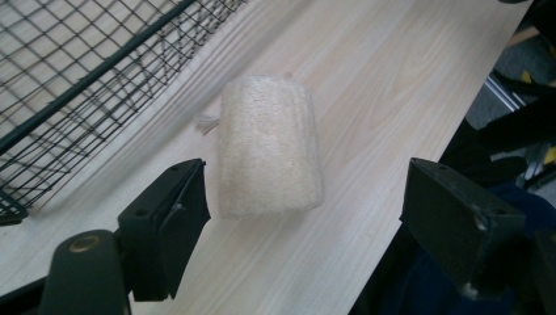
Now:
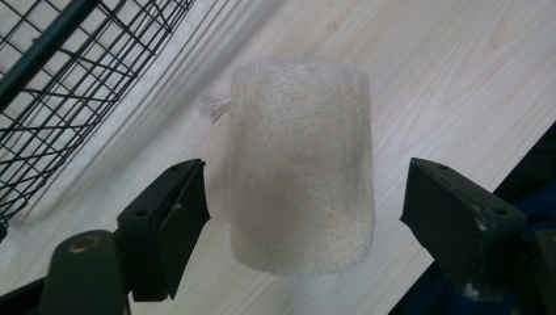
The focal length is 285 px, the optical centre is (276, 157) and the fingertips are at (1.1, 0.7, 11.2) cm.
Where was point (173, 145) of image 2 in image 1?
[172, 152]
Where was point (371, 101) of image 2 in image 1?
[318, 124]
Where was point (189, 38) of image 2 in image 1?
[189, 78]
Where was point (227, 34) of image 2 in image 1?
[216, 77]
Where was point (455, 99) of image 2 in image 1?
[377, 124]
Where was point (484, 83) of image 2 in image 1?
[395, 114]
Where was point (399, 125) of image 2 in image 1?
[340, 142]
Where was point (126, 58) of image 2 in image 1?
[144, 86]
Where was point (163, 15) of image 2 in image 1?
[171, 61]
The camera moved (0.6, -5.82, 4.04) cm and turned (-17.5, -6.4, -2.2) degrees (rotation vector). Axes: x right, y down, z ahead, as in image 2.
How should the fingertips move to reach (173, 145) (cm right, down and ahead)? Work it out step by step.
Match in image 1: (172, 152)
Lens distortion: small
Corrected for the turn = (172, 152) rotated by (17.5, 6.4, 2.2) degrees = (204, 60)
Parallax in y = 60 − 145 = -85 px
Pixels from centre = 60 − 157 = -97 px
Depth = (focal length × move down − pixels from centre × move ahead) ÷ parallax = (285 × (-5.82) − (-97) × 4.04) ÷ (-85) = (-1658.7 − (-391.88)) ÷ (-85) = -1266.82 ÷ (-85) = 14.9 cm
Right of the camera = (x − centre x) × depth ÷ focal length = (173 − 276) × 14.9 ÷ 285 = -5.4 cm
Down from the camera = (y − centre y) × depth ÷ focal length = (145 − 157) × 14.9 ÷ 285 = -0.6 cm
From the fingertips = (right, down, depth) − fingertips = (-5.4, -0.6, 14.9) − (1.1, 0.7, 11.2) = (-6.5, -1.3, 3.7) cm
Is that point where the fingertips would close? no
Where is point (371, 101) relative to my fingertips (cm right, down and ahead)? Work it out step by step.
Match in image 1: (318, 124)
Lens distortion: small
Corrected for the turn = (318, 124) rotated by (17.5, 6.4, 2.2) degrees = (360, 30)
Parallax in y = 30 − 101 = -71 px
Pixels from centre = 30 − 157 = -127 px
Depth = (focal length × move down − pixels from centre × move ahead) ÷ parallax = (285 × (-5.82) − (-127) × 4.04) ÷ (-71) = (-1658.7 − (-513.08)) ÷ (-71) = -1145.62 ÷ (-71) = 16.1 cm
Right of the camera = (x − centre x) × depth ÷ focal length = (371 − 276) × 16.1 ÷ 285 = 5.4 cm
Down from the camera = (y − centre y) × depth ÷ focal length = (101 − 157) × 16.1 ÷ 285 = -3.2 cm
From the fingertips = (right, down, depth) − fingertips = (5.4, -3.2, 16.1) − (1.1, 0.7, 11.2) = (4.3, -3.9, 4.9) cm
Is that point where the fingertips would close? no
